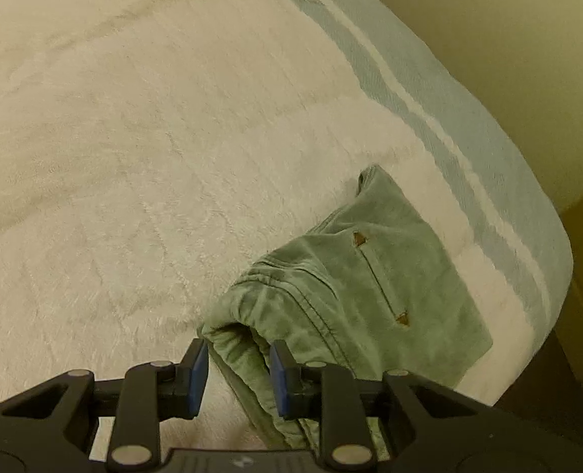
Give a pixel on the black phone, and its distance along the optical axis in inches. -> not in view
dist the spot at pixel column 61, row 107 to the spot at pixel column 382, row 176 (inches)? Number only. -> 15.7
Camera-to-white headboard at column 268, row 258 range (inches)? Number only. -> can't see any white headboard
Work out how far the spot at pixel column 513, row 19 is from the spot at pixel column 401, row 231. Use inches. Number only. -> 47.0
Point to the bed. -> column 98, row 162
